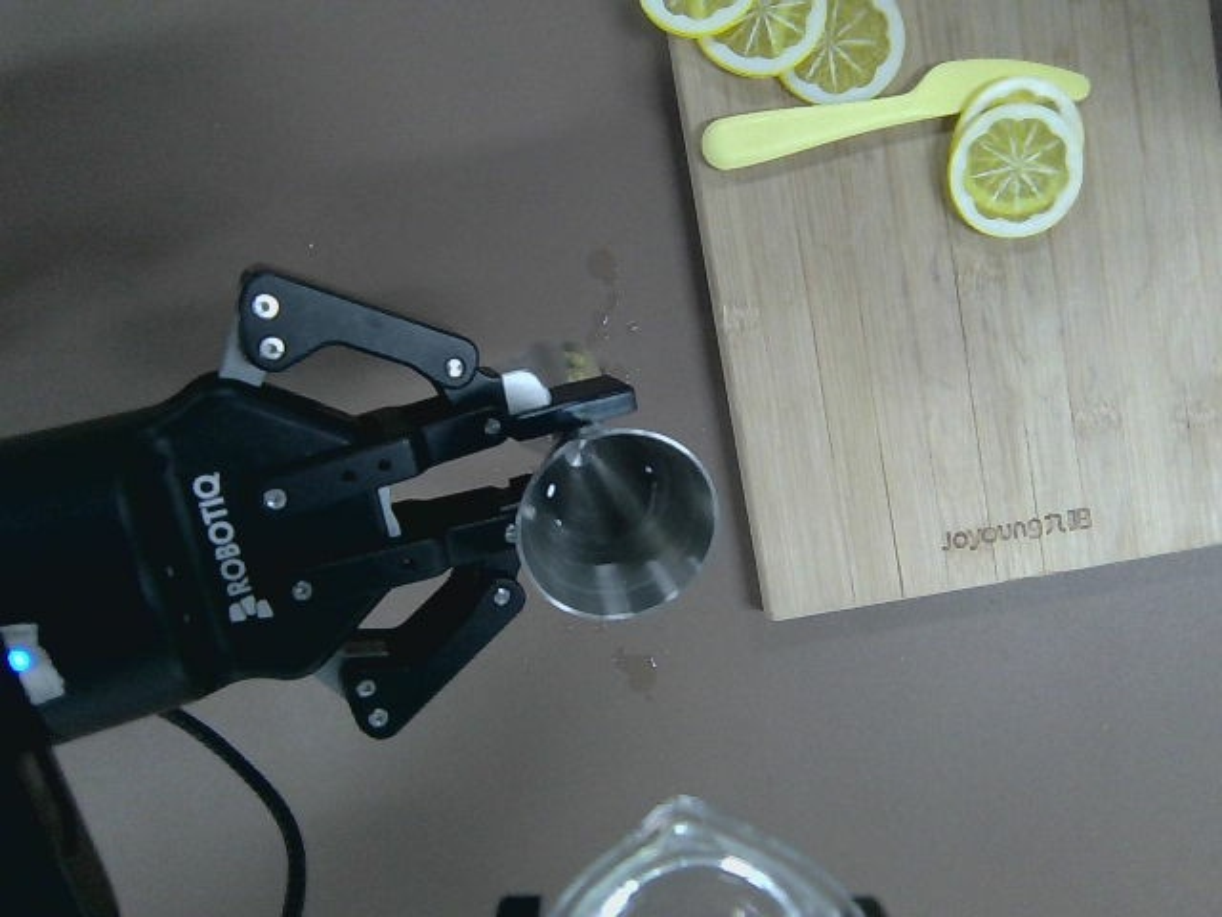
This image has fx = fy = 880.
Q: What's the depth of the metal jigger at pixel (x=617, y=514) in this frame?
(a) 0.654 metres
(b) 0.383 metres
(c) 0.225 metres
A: (c) 0.225 metres
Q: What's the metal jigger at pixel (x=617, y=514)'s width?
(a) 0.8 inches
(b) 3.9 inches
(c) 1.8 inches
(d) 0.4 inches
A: (c) 1.8 inches
